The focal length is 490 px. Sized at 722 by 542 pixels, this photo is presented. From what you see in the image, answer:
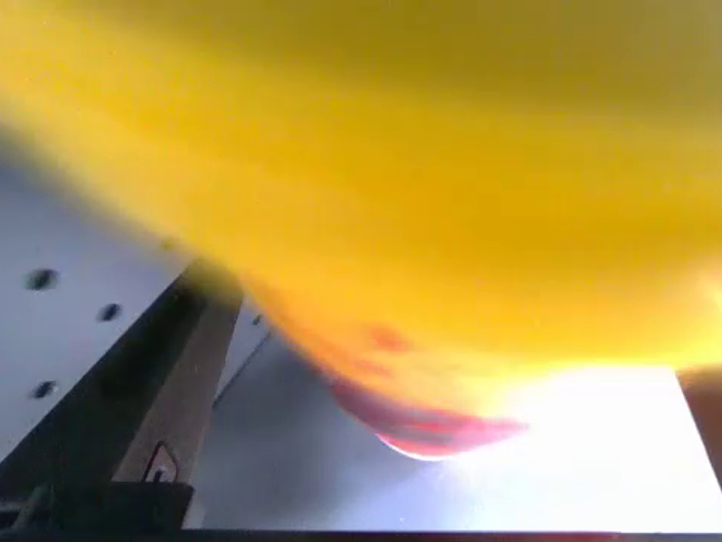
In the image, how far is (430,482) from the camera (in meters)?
0.19

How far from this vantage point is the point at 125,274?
0.14 meters

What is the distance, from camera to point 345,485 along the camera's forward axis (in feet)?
0.64

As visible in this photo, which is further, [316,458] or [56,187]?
[316,458]

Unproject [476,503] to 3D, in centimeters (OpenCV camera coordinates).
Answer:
(4.5, 9.1, 18.7)

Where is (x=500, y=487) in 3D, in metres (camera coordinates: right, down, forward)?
(0.055, 0.085, 0.188)

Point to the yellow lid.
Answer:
(450, 151)

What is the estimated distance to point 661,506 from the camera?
0.584ft

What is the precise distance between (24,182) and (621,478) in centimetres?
21.2

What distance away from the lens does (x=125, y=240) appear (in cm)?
13.0

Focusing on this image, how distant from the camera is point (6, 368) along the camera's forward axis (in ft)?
0.40

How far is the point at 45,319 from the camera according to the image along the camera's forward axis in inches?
4.83

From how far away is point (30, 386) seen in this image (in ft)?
0.42

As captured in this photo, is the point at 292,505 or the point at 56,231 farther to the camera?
the point at 292,505

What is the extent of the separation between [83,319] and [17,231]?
0.03 meters
